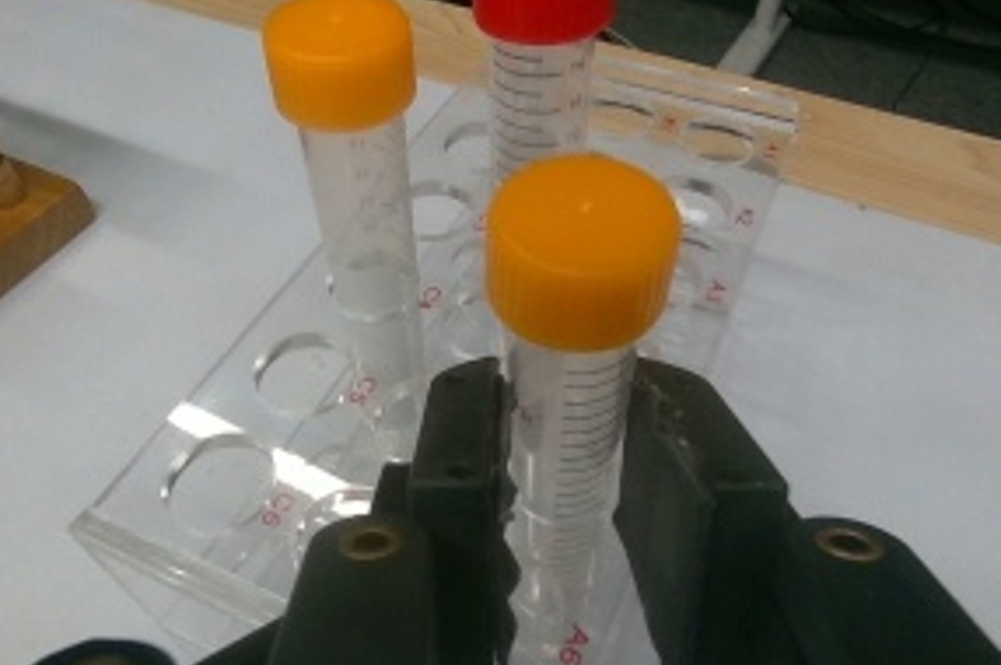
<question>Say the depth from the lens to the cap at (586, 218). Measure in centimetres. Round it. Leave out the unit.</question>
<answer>7</answer>
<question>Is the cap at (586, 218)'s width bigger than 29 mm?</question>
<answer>no</answer>
